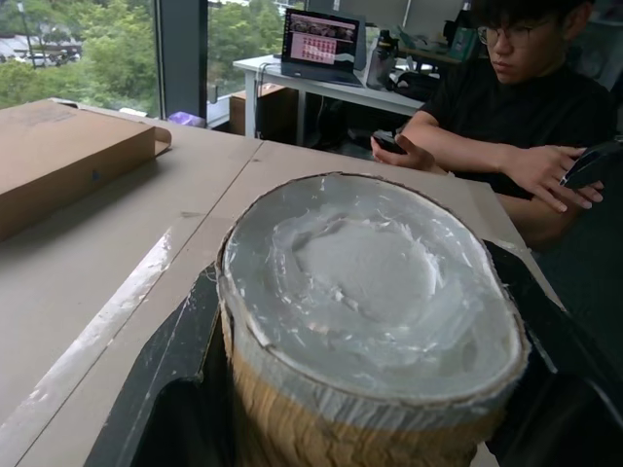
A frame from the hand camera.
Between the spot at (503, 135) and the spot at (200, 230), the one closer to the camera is the spot at (200, 230).
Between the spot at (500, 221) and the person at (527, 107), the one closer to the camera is the spot at (500, 221).
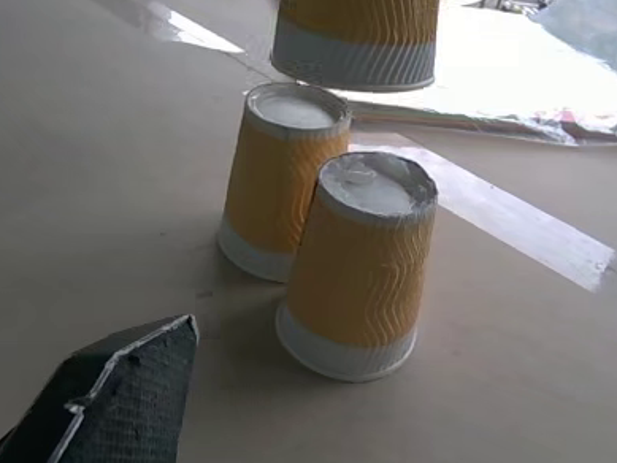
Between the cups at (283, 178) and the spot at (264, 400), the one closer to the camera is the spot at (264, 400).
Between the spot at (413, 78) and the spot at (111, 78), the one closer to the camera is the spot at (413, 78).
